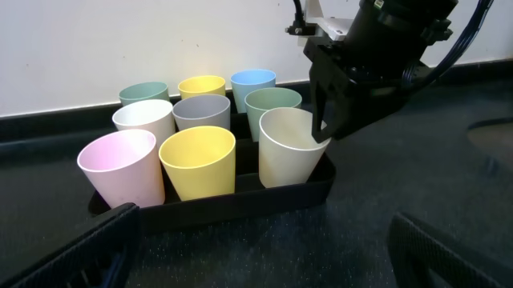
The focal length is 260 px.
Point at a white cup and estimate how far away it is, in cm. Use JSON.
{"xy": [291, 152], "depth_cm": 25.1}
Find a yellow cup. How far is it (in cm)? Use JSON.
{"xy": [196, 152], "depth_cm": 28.7}
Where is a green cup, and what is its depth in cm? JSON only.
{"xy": [264, 99], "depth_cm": 37.0}
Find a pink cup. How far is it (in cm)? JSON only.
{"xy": [127, 184], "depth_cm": 24.5}
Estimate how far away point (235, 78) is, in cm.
42.9
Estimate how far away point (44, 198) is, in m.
0.338
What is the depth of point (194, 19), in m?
0.423
